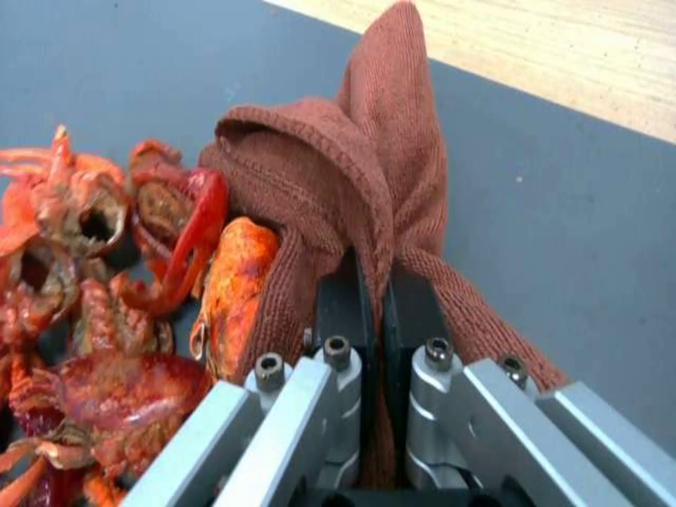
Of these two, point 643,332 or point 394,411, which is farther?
point 643,332

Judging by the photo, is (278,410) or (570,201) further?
(570,201)

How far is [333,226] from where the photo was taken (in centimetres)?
13.3

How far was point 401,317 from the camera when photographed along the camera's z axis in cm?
9.9

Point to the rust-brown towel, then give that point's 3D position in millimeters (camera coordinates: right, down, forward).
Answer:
(353,168), at (5, -22, 119)

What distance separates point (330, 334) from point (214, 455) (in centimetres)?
3.7

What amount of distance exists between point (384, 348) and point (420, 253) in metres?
0.038

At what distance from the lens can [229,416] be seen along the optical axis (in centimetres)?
7.2

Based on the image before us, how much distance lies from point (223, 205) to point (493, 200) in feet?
0.429

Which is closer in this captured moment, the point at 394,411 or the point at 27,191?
the point at 394,411

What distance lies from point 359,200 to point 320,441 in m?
0.067

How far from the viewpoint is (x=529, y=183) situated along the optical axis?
18.1 centimetres

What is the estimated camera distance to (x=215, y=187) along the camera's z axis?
0.141m

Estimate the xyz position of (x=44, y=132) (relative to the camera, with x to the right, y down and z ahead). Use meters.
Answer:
(-0.171, -0.053, 0.197)

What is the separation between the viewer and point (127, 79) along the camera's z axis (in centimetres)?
22.8

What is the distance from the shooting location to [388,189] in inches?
5.40

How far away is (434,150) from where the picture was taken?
0.469 feet

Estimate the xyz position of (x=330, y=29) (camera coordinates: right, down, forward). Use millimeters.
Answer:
(-7, -131, 266)
